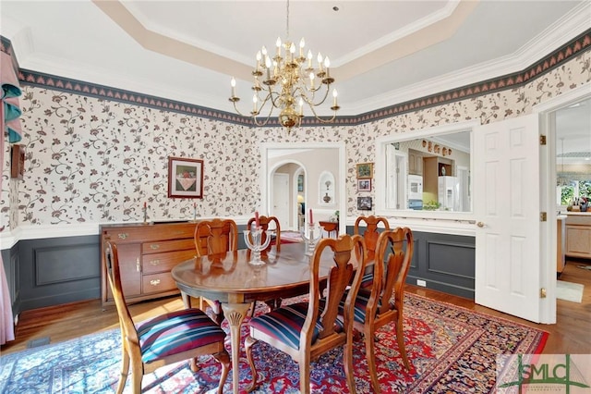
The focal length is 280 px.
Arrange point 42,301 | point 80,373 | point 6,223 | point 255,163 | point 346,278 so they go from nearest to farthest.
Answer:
point 346,278
point 80,373
point 6,223
point 42,301
point 255,163

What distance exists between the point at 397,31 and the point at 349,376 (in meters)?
3.17

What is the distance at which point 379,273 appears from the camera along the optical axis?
67.6 inches

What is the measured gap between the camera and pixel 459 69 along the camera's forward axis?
3.35 meters

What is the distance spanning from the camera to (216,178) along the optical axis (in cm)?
439

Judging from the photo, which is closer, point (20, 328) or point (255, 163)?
point (20, 328)

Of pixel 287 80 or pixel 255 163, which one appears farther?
pixel 255 163

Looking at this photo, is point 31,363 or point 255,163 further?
point 255,163

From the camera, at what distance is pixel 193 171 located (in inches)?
163

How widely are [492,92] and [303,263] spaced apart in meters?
3.00

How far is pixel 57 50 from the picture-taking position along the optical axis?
288cm

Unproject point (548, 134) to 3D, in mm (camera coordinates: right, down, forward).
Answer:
(2500, -617, 2791)

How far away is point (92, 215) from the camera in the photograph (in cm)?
335

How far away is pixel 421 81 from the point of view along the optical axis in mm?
3703

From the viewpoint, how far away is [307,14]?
266 centimetres

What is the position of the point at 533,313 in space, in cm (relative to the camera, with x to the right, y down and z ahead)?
(236, 116, 280)

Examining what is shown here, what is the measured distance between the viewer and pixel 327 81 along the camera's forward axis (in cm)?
212

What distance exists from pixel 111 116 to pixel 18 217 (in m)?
1.45

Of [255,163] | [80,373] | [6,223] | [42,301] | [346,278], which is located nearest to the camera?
[346,278]

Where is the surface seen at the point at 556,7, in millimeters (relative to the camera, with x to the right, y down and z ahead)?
(2084, -1508, 2252)

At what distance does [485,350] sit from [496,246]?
4.29 ft

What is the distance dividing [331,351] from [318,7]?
298 cm

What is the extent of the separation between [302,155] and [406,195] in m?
3.51
